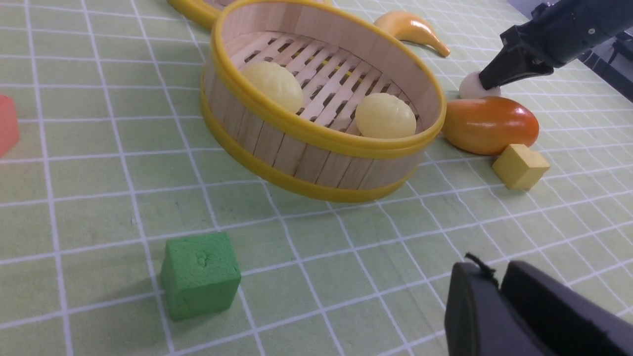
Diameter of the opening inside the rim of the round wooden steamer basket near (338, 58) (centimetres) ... 20.1
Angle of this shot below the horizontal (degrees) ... 41
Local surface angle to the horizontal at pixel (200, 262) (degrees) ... 1
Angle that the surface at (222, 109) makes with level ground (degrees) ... 90
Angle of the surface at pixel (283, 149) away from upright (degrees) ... 2
